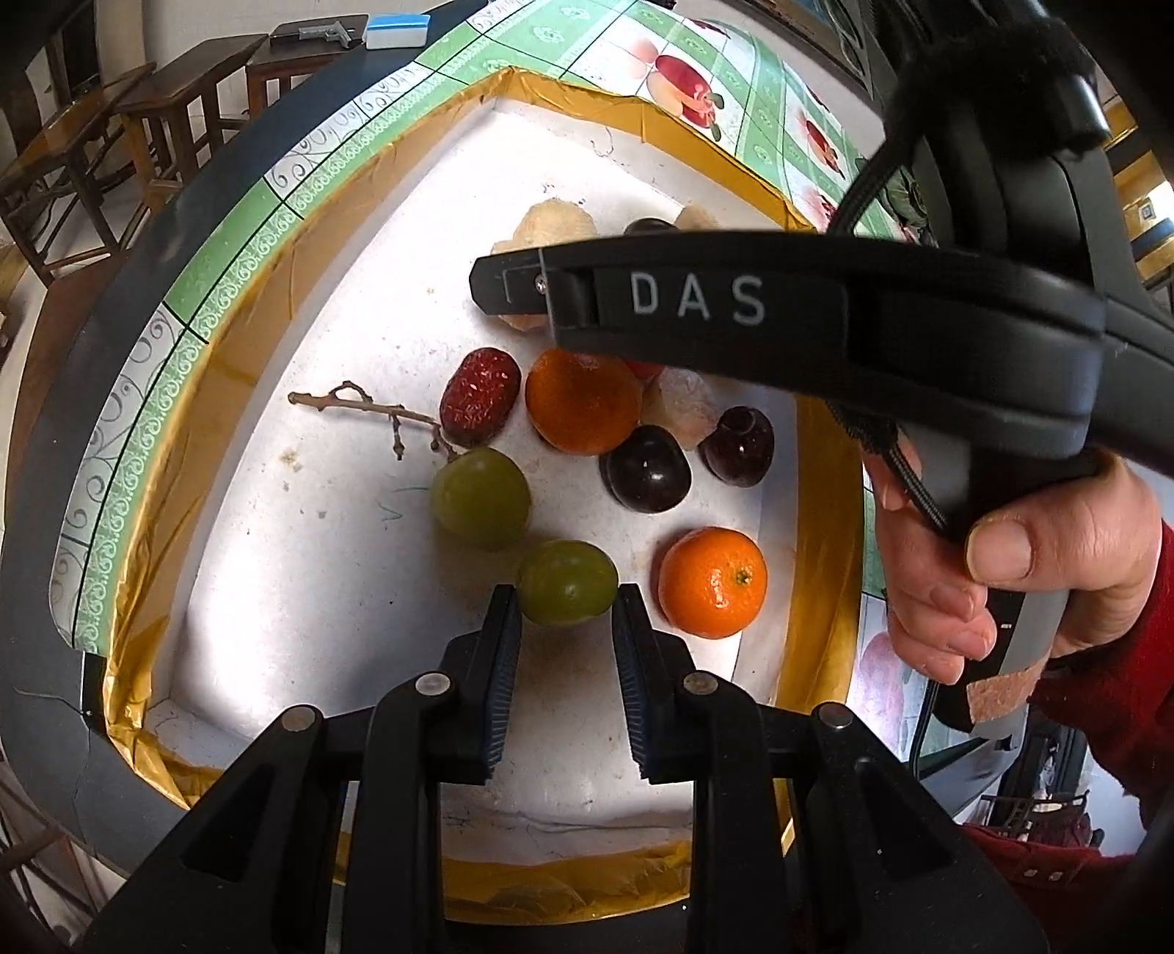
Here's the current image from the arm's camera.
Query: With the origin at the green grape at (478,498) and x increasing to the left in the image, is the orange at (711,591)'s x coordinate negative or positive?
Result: negative
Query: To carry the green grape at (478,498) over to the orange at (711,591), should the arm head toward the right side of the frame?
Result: yes
